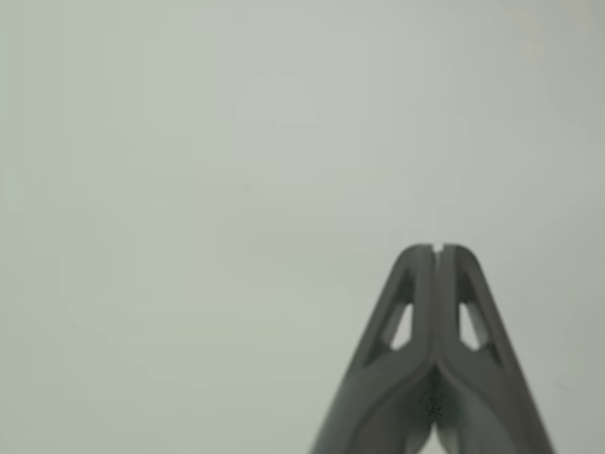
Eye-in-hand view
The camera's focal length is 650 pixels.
Operator: the camera and the spot at pixel 363,143 more than 1 m apart?
A) Yes B) No
Robot: B) No
Operator: the camera and the spot at pixel 195,211 more than 0.52 m apart?
A) Yes B) No
Robot: A) Yes
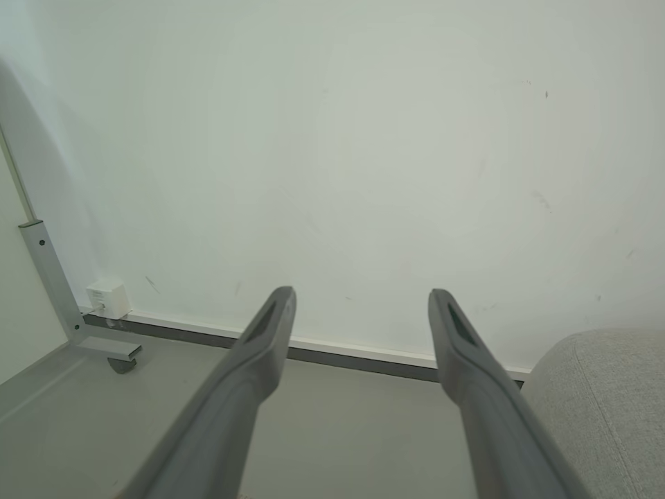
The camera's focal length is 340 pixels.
Operator: the camera and the spot at pixel 632,317 more than 0.34 m apart?
A) Yes B) No
Robot: A) Yes
Operator: the camera and the spot at pixel 415,149 more than 0.9 m apart?
A) Yes B) No
Robot: B) No
